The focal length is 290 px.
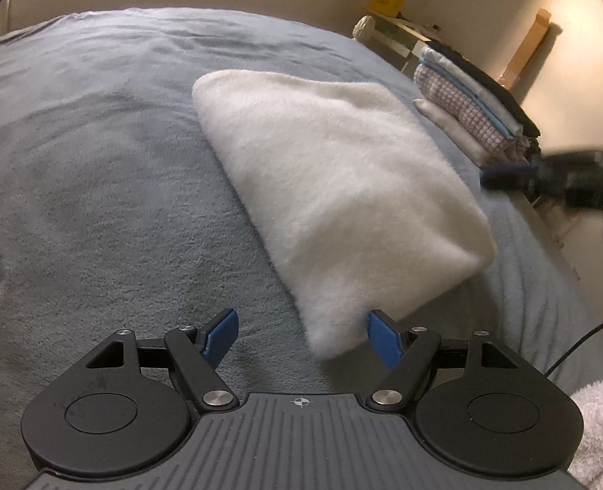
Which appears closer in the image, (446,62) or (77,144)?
(77,144)

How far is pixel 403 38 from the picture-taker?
4.134ft

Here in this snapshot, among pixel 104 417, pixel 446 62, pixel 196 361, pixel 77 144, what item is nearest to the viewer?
pixel 104 417

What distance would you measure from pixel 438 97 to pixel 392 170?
50.8 centimetres

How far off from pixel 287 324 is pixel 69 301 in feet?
0.474

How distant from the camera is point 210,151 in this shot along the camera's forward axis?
0.249m

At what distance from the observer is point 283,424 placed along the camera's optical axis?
0.056 meters

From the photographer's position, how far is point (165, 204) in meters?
0.198

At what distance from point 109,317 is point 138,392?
0.105m

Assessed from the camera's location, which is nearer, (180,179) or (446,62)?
(180,179)

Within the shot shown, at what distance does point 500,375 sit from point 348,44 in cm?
106.8

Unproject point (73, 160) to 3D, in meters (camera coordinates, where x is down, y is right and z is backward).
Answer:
(-0.075, -0.200, -0.185)

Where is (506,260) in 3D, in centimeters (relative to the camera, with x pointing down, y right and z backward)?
(2.2, 29.5, -33.7)

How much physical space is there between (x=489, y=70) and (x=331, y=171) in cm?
185.5

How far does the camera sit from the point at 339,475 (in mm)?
41

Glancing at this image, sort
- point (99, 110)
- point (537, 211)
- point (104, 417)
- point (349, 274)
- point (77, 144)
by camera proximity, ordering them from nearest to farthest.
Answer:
point (104, 417), point (349, 274), point (77, 144), point (99, 110), point (537, 211)

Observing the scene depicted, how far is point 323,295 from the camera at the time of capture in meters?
0.166

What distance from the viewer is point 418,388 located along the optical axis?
0.071m

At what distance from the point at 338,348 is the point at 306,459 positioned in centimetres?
11.5

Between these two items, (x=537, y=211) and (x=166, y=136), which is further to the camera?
(x=537, y=211)

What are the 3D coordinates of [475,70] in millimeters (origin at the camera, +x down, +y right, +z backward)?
(-377, 373, -446)

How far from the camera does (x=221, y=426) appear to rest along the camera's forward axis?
54 millimetres

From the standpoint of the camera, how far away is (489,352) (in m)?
0.080
